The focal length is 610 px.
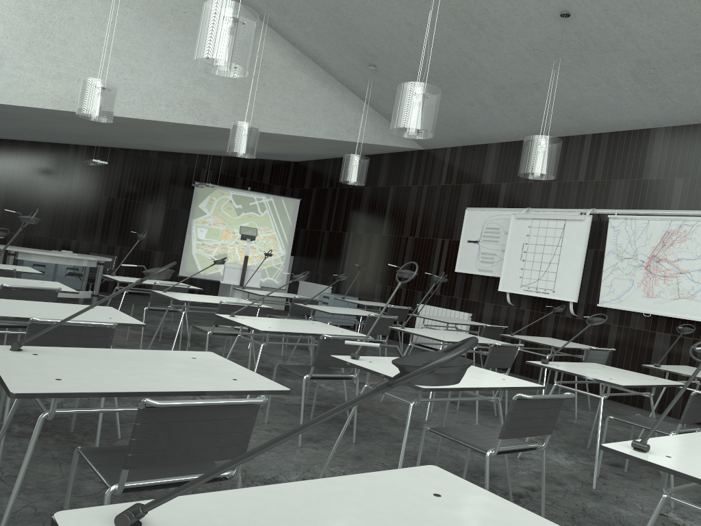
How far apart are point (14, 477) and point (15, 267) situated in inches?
148

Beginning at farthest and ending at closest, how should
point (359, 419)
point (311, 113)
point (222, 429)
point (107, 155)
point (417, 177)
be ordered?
point (107, 155)
point (417, 177)
point (311, 113)
point (359, 419)
point (222, 429)

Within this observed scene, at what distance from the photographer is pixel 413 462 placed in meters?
3.71

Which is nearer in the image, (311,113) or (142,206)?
(311,113)

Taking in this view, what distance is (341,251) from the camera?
11614 mm

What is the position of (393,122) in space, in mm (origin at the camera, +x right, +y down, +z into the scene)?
(344, -1108, 4807)

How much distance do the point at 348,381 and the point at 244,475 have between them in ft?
9.69

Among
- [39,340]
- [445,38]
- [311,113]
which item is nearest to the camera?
[39,340]

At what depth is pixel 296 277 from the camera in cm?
436

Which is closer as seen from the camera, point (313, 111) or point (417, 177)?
point (313, 111)

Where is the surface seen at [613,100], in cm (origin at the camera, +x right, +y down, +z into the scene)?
(303, -187, 699)

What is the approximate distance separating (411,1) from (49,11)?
4.01m

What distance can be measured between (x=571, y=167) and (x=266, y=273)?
602 centimetres

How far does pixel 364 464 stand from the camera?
11.6 feet

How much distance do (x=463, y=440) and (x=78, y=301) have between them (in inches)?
301

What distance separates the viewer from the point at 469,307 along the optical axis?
896 cm

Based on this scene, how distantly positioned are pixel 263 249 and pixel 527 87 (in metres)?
6.05

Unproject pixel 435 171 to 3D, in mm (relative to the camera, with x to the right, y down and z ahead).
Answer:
(1388, -1500, 9965)

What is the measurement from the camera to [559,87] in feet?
23.5

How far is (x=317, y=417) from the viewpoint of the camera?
0.93m

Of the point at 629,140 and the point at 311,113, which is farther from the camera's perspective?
the point at 311,113

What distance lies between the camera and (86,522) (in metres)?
0.99

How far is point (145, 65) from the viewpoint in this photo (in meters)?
7.39
